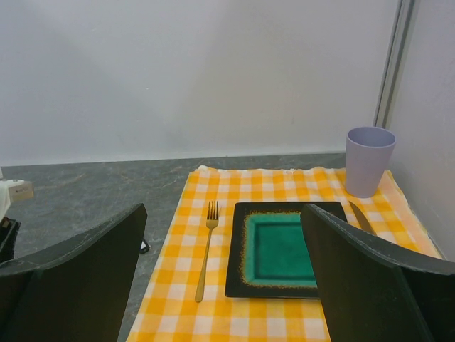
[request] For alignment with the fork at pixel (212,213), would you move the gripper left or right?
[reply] From what I can see, left.
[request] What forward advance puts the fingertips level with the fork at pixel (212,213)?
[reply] It's 22.5 cm.
